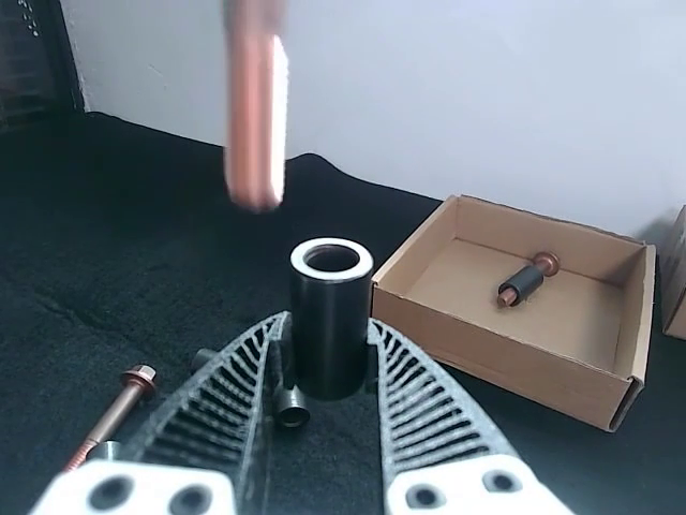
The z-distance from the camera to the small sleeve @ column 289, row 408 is 26.0cm.
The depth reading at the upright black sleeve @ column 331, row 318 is 11.5cm.
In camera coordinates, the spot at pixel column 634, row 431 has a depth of 26.2cm.
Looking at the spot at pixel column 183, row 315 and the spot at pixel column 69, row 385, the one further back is the spot at pixel column 183, row 315.
